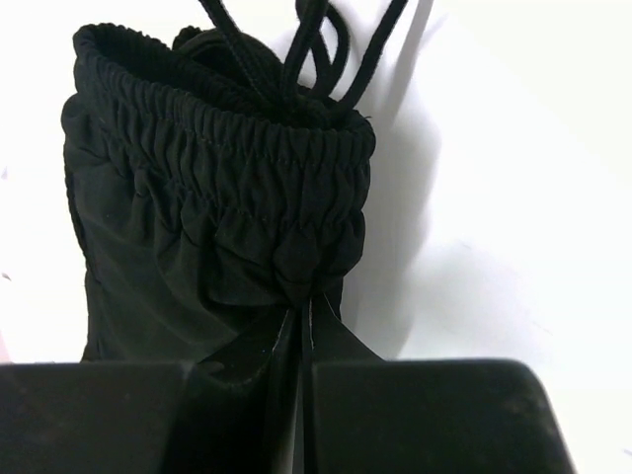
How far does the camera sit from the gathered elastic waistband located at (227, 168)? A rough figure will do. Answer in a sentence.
The range from the camera to the gathered elastic waistband located at (227, 168) is 0.12 metres.
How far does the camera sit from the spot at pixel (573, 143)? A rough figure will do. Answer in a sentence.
The range from the camera to the spot at pixel (573, 143) is 0.13 metres.
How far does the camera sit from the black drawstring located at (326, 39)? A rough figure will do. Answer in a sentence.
The range from the camera to the black drawstring located at (326, 39) is 0.15 metres.
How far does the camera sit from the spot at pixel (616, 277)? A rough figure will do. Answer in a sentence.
The range from the camera to the spot at pixel (616, 277) is 0.14 metres.
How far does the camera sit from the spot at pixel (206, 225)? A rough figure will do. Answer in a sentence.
The range from the camera to the spot at pixel (206, 225) is 0.13 metres.
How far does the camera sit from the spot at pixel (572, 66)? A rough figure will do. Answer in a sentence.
The range from the camera to the spot at pixel (572, 66) is 0.12 metres.
